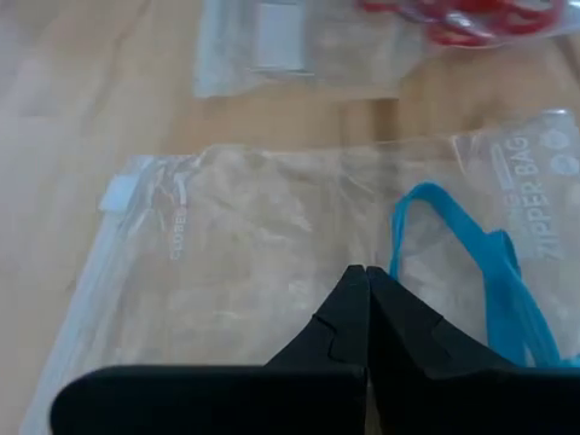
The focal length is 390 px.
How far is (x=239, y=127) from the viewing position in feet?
0.461

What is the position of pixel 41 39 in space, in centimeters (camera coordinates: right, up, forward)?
(-11.5, 8.3, 19.4)

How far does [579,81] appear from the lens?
0.119 m

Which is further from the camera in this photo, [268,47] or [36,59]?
[36,59]

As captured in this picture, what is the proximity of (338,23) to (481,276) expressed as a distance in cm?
12.1

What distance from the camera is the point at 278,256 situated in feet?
0.372

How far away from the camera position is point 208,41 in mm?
169

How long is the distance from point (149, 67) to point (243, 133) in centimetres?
5.6

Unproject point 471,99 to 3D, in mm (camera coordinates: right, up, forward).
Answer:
(61, 40, 126)

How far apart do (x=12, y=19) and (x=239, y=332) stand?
20.5 centimetres

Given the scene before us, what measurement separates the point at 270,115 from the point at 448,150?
6.3 cm

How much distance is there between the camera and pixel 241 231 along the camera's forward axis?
4.70 inches

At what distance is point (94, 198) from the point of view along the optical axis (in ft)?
0.433

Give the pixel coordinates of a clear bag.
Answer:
[243,242]

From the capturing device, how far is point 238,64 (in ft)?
0.519

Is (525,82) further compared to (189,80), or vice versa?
(189,80)

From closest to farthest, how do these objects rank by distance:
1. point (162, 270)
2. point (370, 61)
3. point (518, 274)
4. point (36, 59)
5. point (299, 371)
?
point (299, 371), point (518, 274), point (162, 270), point (370, 61), point (36, 59)

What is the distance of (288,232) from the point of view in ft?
0.384
